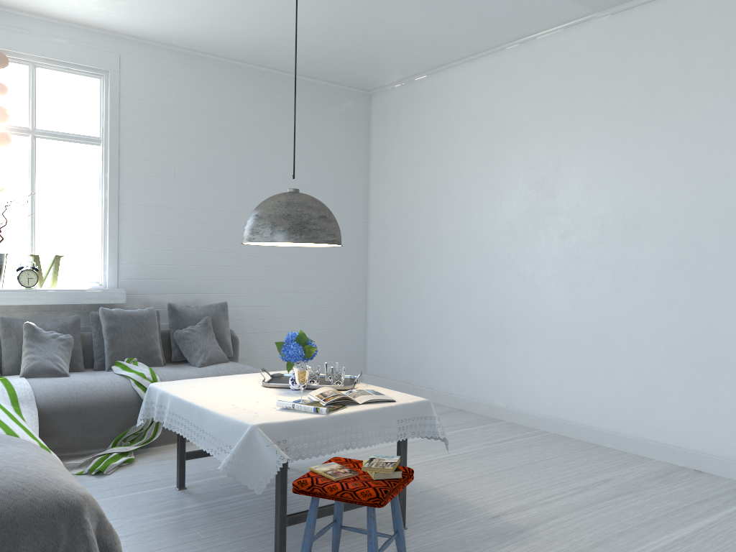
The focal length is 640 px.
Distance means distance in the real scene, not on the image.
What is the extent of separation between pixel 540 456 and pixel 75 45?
18.0ft

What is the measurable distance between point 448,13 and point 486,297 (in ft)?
8.86

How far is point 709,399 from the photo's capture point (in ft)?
15.5

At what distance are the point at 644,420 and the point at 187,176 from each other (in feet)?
16.1

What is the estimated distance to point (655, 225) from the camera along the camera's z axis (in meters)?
5.05

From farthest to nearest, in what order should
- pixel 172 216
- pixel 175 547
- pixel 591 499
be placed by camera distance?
pixel 172 216 → pixel 591 499 → pixel 175 547

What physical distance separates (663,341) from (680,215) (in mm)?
984

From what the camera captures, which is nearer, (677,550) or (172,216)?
(677,550)

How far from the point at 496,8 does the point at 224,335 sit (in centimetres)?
391

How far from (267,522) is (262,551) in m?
0.38

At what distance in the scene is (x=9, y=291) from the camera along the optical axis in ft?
17.8

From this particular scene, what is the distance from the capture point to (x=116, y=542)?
2823 mm

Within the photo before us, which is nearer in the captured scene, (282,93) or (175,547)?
(175,547)

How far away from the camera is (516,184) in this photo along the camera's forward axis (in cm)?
616

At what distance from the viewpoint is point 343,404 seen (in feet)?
11.4

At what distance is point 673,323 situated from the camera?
16.2 feet

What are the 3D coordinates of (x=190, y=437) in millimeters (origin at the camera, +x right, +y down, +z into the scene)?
(-959, 811, 3449)

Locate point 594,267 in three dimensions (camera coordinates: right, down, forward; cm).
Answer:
(194, -17, 548)

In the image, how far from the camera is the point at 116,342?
5591mm

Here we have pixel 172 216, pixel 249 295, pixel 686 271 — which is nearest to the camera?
pixel 686 271

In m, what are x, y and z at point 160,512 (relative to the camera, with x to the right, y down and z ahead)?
(-1.22, 1.32, 3.74)

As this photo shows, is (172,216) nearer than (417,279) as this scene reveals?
Yes

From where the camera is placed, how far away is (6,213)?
569 centimetres
